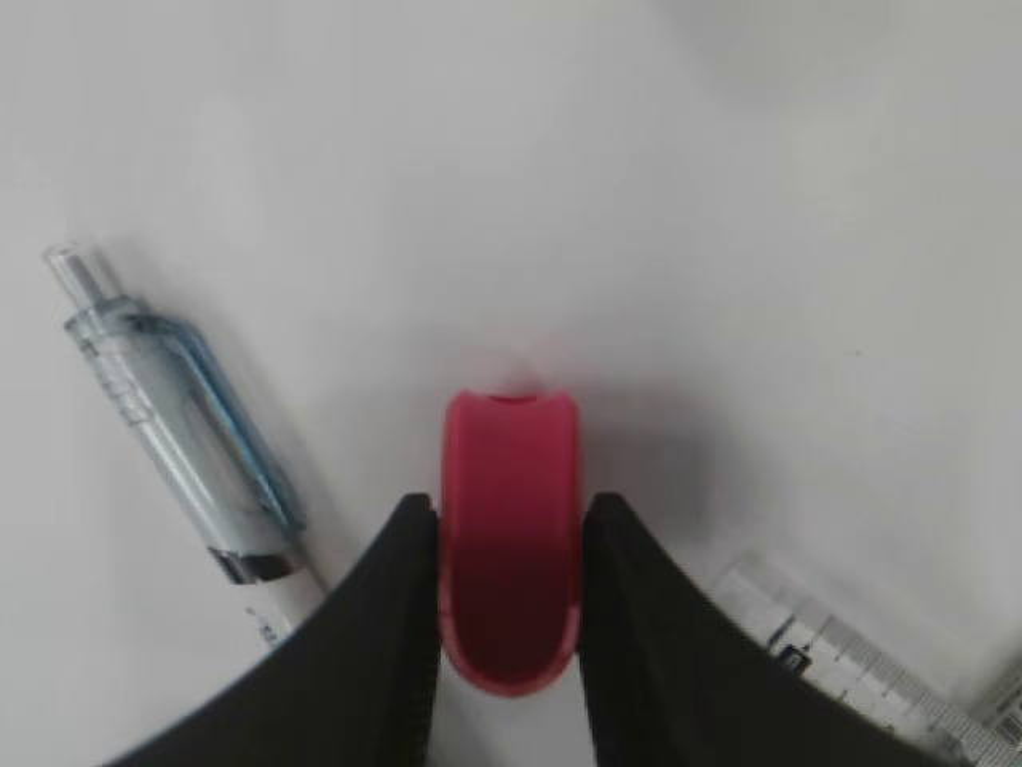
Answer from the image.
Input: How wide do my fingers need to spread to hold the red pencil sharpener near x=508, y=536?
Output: 0.8 inches.
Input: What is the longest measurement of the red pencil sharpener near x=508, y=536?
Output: 1.6 inches.
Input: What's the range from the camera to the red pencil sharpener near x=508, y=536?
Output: 4.1 inches.
